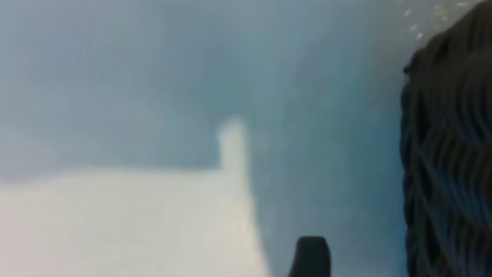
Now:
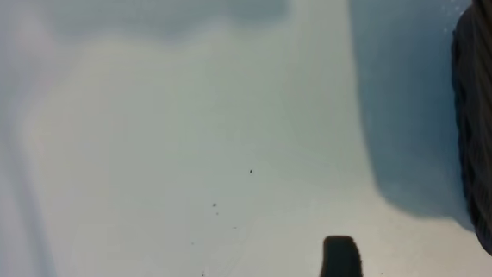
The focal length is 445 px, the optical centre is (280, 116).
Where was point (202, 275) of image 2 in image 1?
out of view
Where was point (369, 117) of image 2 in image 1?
[310, 180]
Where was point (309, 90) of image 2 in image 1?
[208, 136]
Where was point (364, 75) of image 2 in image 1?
[307, 109]
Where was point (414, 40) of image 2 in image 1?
[392, 49]
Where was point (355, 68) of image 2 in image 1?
[293, 96]
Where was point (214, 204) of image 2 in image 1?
out of view
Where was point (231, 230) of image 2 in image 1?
out of view
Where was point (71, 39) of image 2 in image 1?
out of view
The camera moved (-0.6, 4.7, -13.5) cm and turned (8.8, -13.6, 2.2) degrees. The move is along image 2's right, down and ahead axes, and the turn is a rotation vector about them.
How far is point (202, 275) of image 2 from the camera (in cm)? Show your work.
Match in image 1: out of view, so can't triangulate
Depth ≈ 28.2 cm
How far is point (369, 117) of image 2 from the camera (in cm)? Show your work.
Match in image 1: (310, 180)
Lens distortion: small
Corrected for the turn = (310, 180) rotated by (-8.8, 13.6, -2.2) degrees = (427, 254)
Disparity in y = 254 − 117 = 137 px
Pixels from centre = 254 − 116 = 138 px
Depth = (focal length × move down − pixels from centre × move ahead) ÷ disparity = (445 × 4.7 − 138 × (-13.5)) ÷ 137 = (2091.5 − (-1863)) ÷ 137 = 3954.5 ÷ 137 = 28.9 cm
